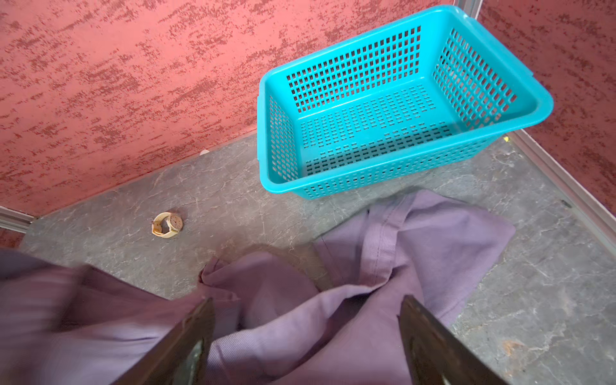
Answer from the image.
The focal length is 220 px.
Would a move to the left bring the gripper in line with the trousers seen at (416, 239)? nope
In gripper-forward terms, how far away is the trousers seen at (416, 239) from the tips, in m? 0.171m
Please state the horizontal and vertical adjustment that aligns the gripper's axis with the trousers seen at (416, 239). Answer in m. 0.155m to the right; 0.106m down
